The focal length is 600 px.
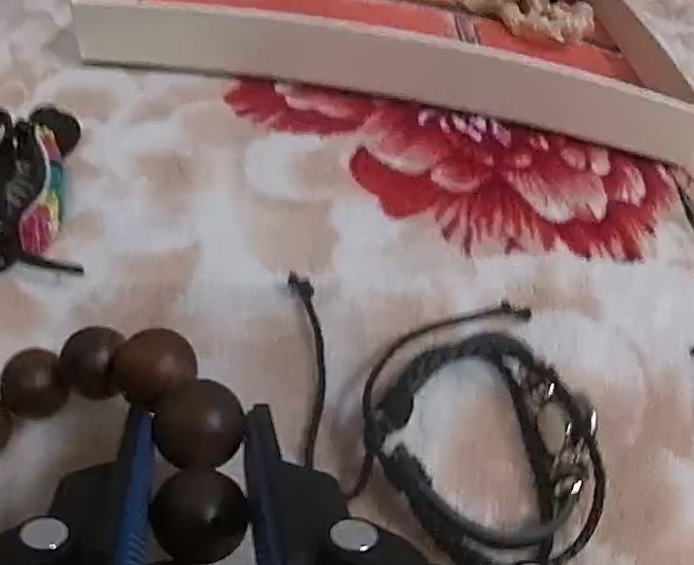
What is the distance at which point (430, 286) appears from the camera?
202 mm

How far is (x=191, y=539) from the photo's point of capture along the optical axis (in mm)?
98

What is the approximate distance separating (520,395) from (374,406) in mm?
47

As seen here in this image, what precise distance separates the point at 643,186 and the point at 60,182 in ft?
0.872

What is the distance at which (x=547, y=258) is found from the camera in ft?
0.729

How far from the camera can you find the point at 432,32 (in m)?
0.337

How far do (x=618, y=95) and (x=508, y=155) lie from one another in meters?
0.067

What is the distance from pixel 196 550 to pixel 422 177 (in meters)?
0.179

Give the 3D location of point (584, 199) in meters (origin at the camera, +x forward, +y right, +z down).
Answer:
(0.252, 0.108, -0.035)

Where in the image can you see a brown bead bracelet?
[88,464]

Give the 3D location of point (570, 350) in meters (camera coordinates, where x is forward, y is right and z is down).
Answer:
(0.192, 0.077, 0.023)

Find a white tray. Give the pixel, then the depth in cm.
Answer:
(388, 57), 26.2 cm

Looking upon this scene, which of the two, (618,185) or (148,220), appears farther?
(618,185)

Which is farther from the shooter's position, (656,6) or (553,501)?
(656,6)

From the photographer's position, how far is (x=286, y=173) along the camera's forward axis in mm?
233

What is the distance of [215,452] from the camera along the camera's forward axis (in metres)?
0.111

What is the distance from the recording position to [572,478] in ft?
0.488

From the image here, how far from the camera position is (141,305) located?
0.586 ft

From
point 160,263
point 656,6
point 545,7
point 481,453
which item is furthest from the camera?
point 656,6
